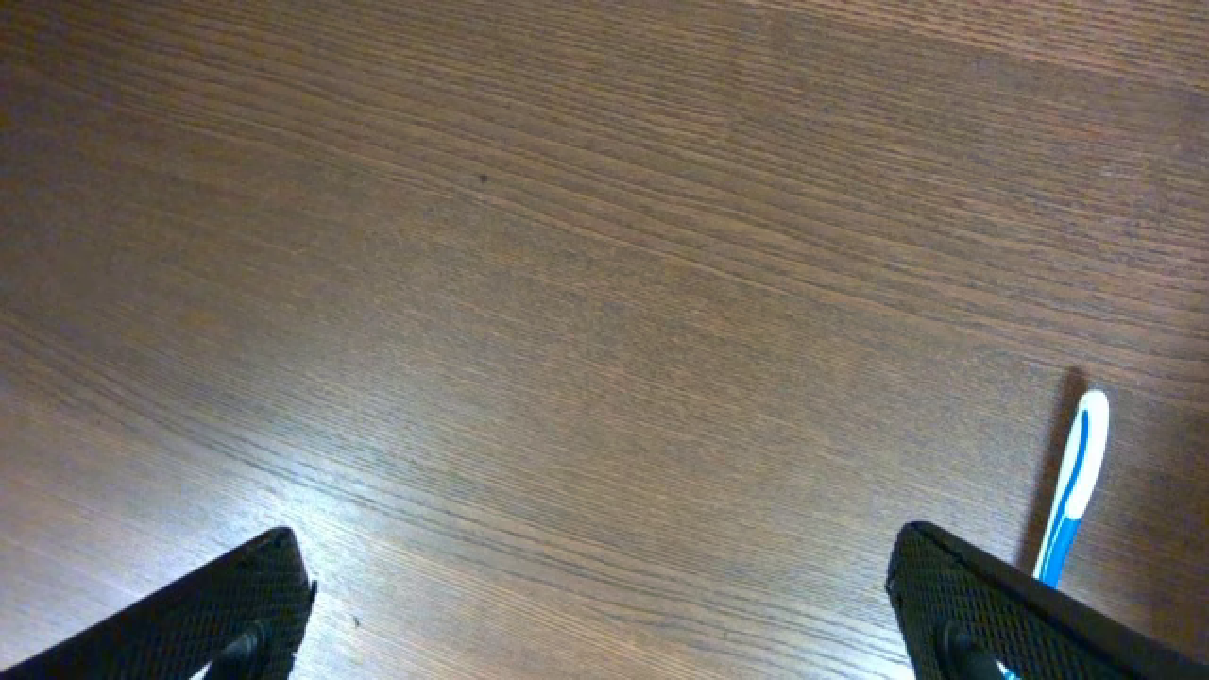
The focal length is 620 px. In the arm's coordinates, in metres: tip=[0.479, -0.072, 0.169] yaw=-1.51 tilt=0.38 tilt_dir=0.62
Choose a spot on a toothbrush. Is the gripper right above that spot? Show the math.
Toothbrush: at (1089, 431)
Where the gripper would land: (688, 366)
Error right in the image ≈ 0.153 m
Error up in the image ≈ -0.015 m
Image right, in the arm's axes = (cos(yaw), sin(yaw)) = (cos(-1.51), sin(-1.51)) = (0.061, -0.998)
Image up, in the arm's axes = (-sin(yaw), cos(yaw)) = (0.998, 0.061)
Move = error right · image right + error up · image up = 0.153 · (0.061, -0.998) + (-0.015) · (0.998, 0.061) = (-0.006, -0.154) m
New position = tip + move = (0.479, -0.072) + (-0.006, -0.154) = (0.473, -0.226) m
Distance to move = √((-0.006)² + (-0.154)²) = 0.154 m
Lined up (within 0.02 m)? 0.154 ≥ 0.02, so no
